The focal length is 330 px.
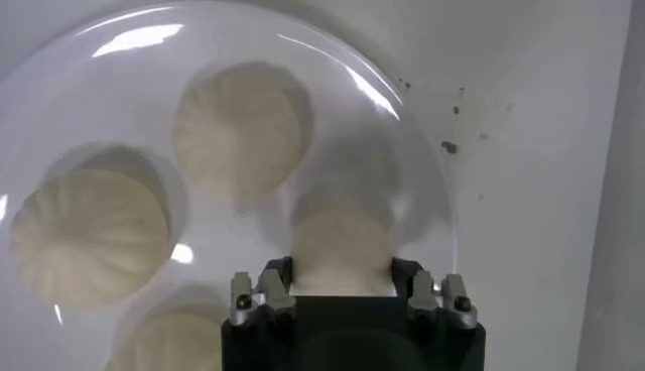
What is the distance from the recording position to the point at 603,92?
28.8cm

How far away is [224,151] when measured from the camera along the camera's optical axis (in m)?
0.207

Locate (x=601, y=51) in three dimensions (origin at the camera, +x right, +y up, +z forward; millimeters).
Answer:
(241, 118, 287)

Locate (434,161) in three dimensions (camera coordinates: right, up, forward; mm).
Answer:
(78, 18, 237)

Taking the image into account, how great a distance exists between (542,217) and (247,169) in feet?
0.813

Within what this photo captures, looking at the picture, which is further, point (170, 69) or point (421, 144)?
point (421, 144)

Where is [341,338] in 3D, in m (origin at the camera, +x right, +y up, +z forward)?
(0.006, -0.061, 0.133)

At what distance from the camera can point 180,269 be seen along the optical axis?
22.3cm

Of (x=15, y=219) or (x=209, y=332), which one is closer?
(x=15, y=219)

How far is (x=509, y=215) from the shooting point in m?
0.274

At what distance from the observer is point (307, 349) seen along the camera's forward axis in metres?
0.128

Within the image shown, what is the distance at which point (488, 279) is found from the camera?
0.889 feet

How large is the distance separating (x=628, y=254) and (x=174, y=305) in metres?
0.372

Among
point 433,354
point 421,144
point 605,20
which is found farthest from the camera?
point 605,20

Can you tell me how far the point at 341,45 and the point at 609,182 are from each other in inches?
10.49

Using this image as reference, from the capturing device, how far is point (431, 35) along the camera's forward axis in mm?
257

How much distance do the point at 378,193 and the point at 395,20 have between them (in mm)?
133

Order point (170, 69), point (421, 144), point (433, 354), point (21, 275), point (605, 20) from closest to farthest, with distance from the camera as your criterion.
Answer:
point (433, 354), point (21, 275), point (170, 69), point (421, 144), point (605, 20)

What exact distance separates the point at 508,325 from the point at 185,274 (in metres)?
0.260

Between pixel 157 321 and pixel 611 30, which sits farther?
pixel 611 30

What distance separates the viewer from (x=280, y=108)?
0.705 feet

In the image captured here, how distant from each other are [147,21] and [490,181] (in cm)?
27.0

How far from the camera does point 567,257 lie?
285 mm
